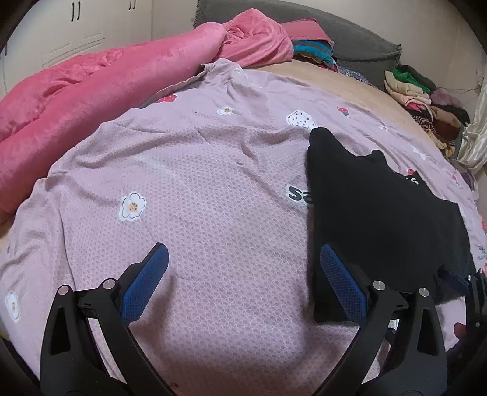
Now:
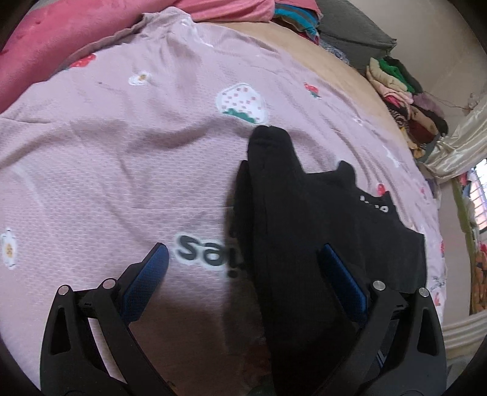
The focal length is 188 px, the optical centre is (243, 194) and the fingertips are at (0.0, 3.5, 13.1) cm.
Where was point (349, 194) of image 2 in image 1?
[383, 168]
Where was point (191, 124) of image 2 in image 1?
[281, 130]
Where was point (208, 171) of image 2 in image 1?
[295, 156]
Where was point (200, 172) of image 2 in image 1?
[291, 156]
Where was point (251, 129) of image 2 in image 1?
[310, 132]
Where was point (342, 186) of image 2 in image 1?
[377, 163]
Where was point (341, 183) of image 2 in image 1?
[375, 161]
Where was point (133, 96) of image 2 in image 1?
[227, 120]
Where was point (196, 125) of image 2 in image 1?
[284, 131]
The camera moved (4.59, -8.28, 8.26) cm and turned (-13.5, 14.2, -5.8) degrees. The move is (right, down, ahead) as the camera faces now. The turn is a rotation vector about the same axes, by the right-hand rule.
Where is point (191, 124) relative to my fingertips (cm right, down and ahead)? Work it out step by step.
Match in image 1: (281, 130)
Lens distortion: too large to triangulate
Estimated depth ≈ 13.9 cm
Right of the camera ≈ -4.1 cm
Down from the camera ≈ -5.6 cm
Offset = (right, down, depth) - fingertips = (-4.1, -5.6, 13.9) - (0.0, 3.5, 13.1) = (-4.1, -9.1, 0.8) cm
Between the fingers? no
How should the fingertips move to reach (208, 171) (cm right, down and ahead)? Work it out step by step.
Match in image 1: (295, 156)
Lens distortion: small
Without the rotation = (295, 156) rotated by (13.5, -14.2, 5.8) degrees = (255, 113)
Shift in y = 113 - 171 = -58 px
Pixels from centre = 113 - 194 = -81 px
Depth = (focal length × move down - pixels from centre × move ahead) / shift = (188 × (-8.28) - (-81) × 8.26) / (-58) = (-1556.64 - (-669.06)) / (-58) = -887.58 / (-58) = 15.3 cm
Right of the camera = (x - centre x) × depth / focal length = (208 - 243) × 15.3 / 188 = -2.8 cm
Down from the camera = (y - centre y) × depth / focal length = (171 - 194) × 15.3 / 188 = -1.9 cm
Offset = (right, down, depth) - fingertips = (-2.8, -1.9, 15.3) - (0.0, 3.5, 13.1) = (-2.8, -5.4, 2.2) cm
Between the fingers? no
